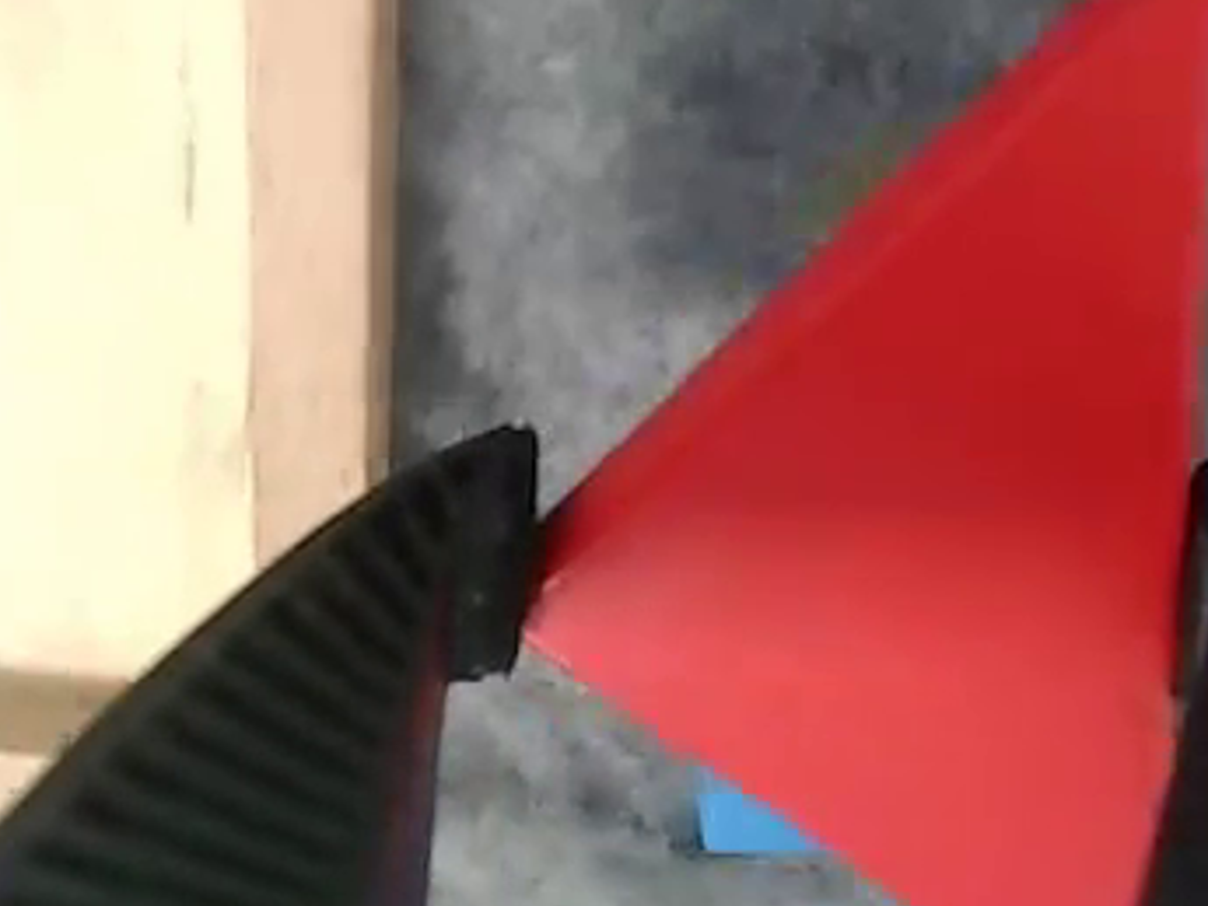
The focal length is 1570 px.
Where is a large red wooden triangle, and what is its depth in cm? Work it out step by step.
Pixel: (870, 575)
Opposite edges: (648, 423), (1189, 466)
Size in pixels = √((1189 − 648)² + (466 − 423)²) = 543 px
Actual size ≈ 3.8 cm
Distance = focal length × actual size ÷ size in pixels = 1570 × 3.8 ÷ 543 = 11.0 cm
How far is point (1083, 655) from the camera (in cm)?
11.7
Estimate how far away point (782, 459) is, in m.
0.11
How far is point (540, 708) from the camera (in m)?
0.16
